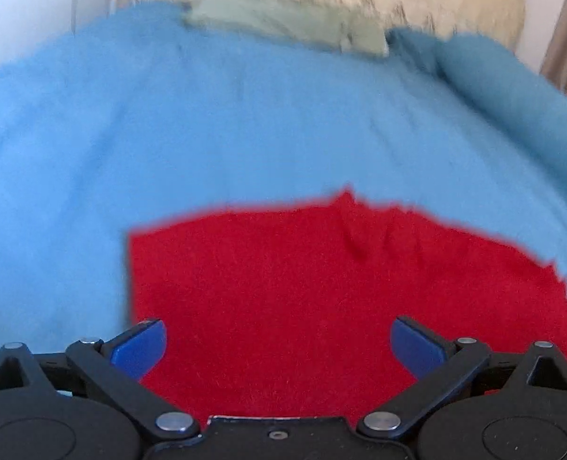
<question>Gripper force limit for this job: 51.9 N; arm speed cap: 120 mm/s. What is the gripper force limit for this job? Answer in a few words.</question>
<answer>51.9 N</answer>
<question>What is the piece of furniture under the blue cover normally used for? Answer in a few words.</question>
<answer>sleeping or resting</answer>
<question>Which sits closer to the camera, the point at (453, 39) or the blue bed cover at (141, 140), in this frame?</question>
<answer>the blue bed cover at (141, 140)</answer>
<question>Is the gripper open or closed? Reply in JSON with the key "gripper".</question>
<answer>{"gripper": "open"}</answer>
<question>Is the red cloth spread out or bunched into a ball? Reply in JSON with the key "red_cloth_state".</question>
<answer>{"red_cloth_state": "spread out"}</answer>
